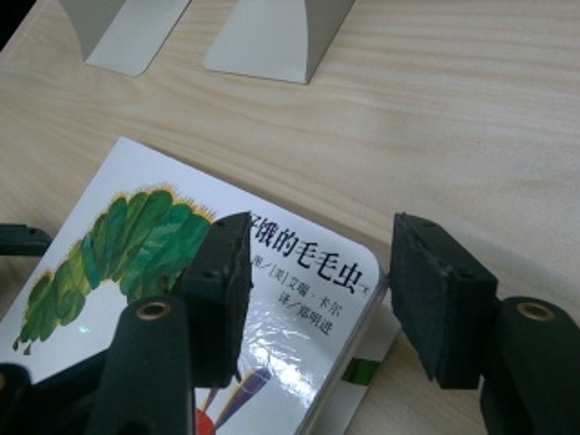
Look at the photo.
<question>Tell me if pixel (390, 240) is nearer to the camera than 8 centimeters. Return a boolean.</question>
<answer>False</answer>
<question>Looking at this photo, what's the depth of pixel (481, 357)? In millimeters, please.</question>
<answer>Depth: 72 millimeters.</answer>
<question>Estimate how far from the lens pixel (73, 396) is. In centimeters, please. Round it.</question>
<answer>6 centimeters or so.</answer>
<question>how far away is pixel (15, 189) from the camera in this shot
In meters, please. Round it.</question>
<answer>Pixel (15, 189) sits about 0.30 meters away.</answer>
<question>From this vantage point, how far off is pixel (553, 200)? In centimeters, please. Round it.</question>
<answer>That's 12 centimeters.</answer>
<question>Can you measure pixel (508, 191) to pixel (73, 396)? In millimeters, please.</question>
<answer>134 millimeters</answer>
